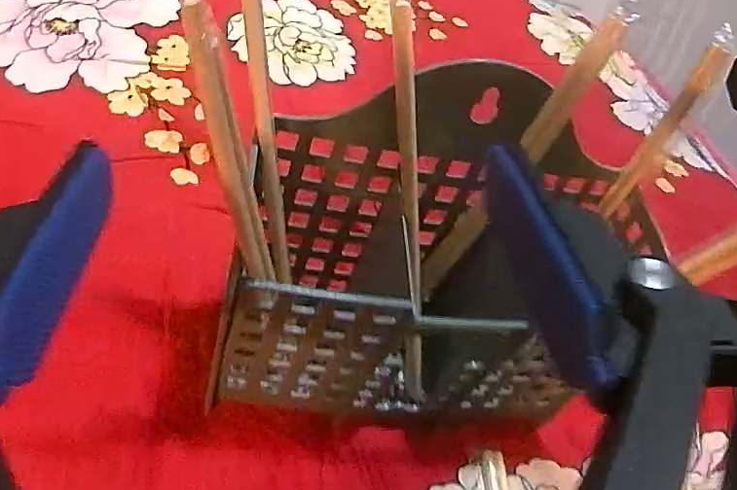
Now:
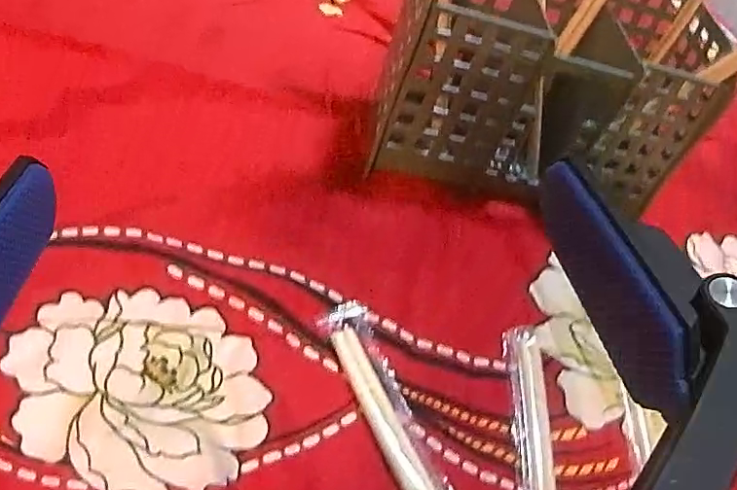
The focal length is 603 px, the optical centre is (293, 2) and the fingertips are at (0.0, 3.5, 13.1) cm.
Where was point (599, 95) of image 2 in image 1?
[483, 342]
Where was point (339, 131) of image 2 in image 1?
[177, 357]
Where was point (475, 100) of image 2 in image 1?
[321, 356]
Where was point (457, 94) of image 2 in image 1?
[296, 351]
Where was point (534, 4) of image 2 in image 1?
[400, 230]
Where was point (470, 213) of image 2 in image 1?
[331, 452]
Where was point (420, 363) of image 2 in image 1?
out of view
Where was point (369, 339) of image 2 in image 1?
out of view
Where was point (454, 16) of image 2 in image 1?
[278, 293]
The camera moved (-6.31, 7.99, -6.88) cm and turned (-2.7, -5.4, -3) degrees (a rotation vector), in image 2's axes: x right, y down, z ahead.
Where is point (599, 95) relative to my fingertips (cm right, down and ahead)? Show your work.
Match in image 1: (483, 342)
Lens distortion: too large to triangulate
Depth ≈ 26.2 cm
Right of the camera ≈ 14.8 cm
Down from the camera ≈ 4.5 cm
Offset = (right, down, depth) − fingertips = (14.8, 4.5, 26.2) − (0.0, 3.5, 13.1) = (14.8, 1.0, 13.1) cm
Between the fingers? no
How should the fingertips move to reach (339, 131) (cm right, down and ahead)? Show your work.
Match in image 1: (177, 357)
Lens distortion: too large to triangulate
Depth ≈ 31.8 cm
Right of the camera = (x − centre x) × depth ÷ focal length = (339 − 293) × 31.8 ÷ 603 = 2.4 cm
Down from the camera = (y − centre y) × depth ÷ focal length = (131 − 2) × 31.8 ÷ 603 = 6.8 cm
Offset = (right, down, depth) − fingertips = (2.4, 6.8, 31.8) − (0.0, 3.5, 13.1) = (2.4, 3.3, 18.7) cm
Between the fingers? no
